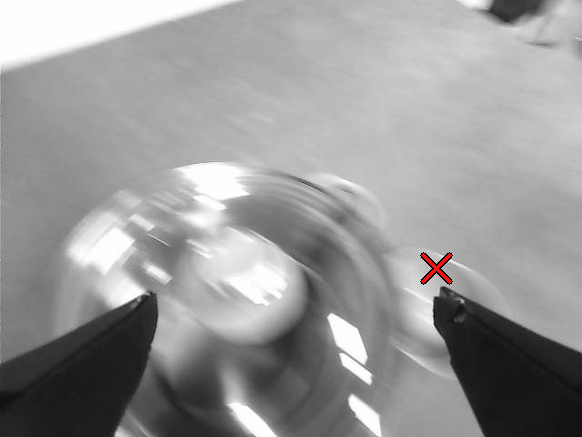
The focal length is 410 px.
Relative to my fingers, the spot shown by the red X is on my right.
